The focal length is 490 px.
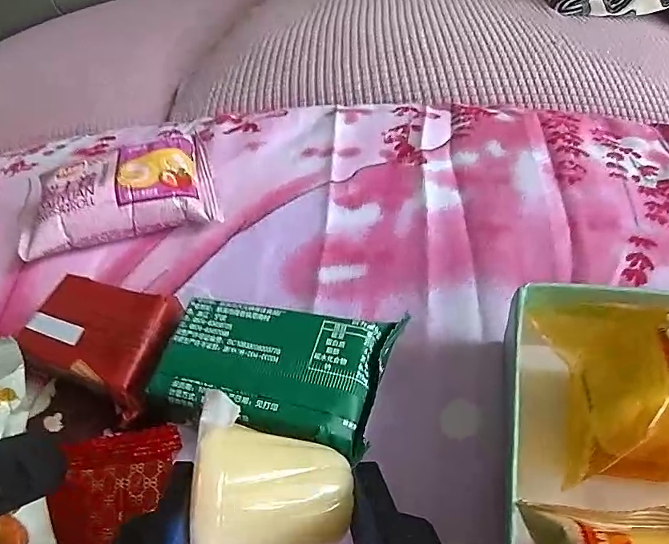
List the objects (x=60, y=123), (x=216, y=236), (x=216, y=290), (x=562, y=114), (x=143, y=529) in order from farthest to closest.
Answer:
1. (x=60, y=123)
2. (x=562, y=114)
3. (x=216, y=236)
4. (x=216, y=290)
5. (x=143, y=529)

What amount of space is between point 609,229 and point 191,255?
0.197 m

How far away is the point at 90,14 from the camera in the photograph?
27.45 inches

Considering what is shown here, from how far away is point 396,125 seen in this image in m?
0.285

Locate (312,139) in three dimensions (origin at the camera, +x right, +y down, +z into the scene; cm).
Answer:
(-1.1, -7.7, 28.0)

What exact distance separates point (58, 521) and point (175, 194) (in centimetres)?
15.3

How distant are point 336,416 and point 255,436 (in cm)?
3.3

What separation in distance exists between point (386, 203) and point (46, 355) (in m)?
0.162

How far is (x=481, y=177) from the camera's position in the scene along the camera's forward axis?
23.9cm

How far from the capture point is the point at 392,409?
0.519 ft

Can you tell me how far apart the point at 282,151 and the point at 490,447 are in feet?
0.637

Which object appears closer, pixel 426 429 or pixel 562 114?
pixel 426 429

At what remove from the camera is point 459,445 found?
0.147 m

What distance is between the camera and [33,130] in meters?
0.402

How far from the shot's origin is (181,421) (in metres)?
0.155

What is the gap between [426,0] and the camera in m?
0.429

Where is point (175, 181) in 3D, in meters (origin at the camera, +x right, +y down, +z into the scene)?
(-0.075, -0.045, 0.226)

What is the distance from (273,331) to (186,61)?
0.445 meters

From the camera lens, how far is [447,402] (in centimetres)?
15.8

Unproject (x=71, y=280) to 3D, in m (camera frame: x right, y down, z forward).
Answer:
(-0.109, 0.001, 0.186)

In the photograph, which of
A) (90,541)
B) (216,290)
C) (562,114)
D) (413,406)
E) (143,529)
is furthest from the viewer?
(562,114)

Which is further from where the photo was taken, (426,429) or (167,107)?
(167,107)

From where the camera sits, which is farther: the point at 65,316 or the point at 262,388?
the point at 65,316
